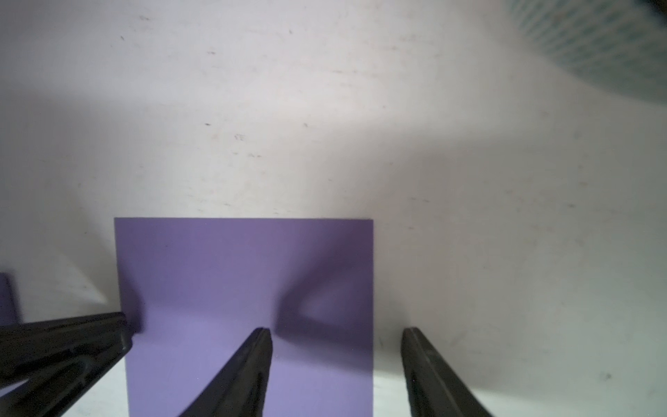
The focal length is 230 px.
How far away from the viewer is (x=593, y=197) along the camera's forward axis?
0.084 metres

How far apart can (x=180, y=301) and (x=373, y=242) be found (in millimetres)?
90

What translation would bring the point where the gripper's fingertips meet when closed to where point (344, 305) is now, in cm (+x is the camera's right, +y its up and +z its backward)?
(0.4, 1.2, -0.3)

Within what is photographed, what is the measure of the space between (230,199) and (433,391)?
0.095m

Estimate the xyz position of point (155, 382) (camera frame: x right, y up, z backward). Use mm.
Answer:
(-85, -78, -111)

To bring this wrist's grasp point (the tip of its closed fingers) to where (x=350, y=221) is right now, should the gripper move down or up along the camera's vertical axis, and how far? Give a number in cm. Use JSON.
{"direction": "up", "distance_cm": 4.5}

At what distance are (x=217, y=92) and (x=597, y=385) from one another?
7.18 inches

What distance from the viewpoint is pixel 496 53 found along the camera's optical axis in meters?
0.083

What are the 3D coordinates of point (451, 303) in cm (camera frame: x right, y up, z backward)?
(4.6, -3.6, -9.3)

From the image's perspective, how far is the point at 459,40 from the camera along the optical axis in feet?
0.275

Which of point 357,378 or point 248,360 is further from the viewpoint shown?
point 357,378

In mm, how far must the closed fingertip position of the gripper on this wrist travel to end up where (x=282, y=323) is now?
24

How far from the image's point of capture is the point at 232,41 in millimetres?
91

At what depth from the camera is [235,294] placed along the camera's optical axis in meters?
0.103

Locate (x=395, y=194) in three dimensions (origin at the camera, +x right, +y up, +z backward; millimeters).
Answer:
(24, 4, -91)

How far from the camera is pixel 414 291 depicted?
0.309ft

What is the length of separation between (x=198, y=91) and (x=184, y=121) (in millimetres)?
13

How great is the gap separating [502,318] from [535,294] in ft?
0.049

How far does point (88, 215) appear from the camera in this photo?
0.106 meters

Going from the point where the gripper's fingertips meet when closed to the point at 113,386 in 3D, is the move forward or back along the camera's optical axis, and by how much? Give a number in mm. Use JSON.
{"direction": "forward", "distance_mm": 19}

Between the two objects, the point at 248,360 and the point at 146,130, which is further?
the point at 146,130

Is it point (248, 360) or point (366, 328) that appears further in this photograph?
point (366, 328)

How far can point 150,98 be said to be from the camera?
9.7 centimetres

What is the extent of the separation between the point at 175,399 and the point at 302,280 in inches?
3.32

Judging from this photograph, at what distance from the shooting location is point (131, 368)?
0.367ft
